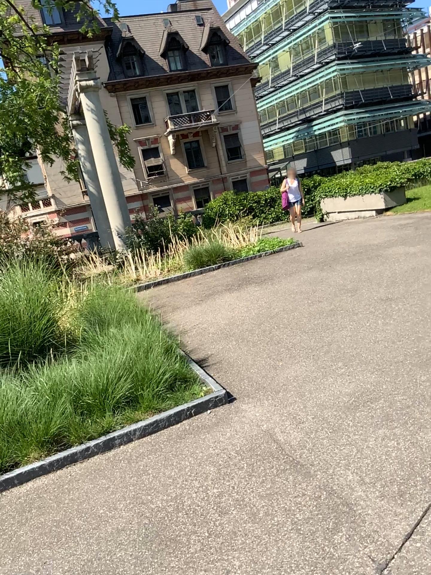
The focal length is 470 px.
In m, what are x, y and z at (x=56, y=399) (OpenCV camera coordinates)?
(-1.08, 0.81, 3.23)

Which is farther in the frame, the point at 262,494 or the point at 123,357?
the point at 123,357

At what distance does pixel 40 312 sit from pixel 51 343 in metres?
0.43

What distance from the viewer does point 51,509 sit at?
2543 mm

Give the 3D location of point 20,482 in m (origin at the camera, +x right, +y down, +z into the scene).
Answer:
(-1.17, 1.22, 2.86)

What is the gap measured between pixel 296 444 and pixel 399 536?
0.84 metres

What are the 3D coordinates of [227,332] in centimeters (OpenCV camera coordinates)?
(12, 51, 472)

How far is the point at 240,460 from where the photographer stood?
2.57 meters

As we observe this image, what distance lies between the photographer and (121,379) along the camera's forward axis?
339cm

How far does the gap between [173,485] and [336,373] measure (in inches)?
57.3

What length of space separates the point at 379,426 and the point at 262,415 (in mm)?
747

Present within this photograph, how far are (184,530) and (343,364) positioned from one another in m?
1.81

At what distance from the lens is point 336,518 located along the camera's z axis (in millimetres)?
1974

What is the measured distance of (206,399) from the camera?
10.8 ft

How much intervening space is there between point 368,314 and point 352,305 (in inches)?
14.9

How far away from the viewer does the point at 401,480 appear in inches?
82.2

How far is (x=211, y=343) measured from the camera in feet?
14.7

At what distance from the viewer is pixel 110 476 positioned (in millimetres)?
2723

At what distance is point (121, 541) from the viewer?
2164mm
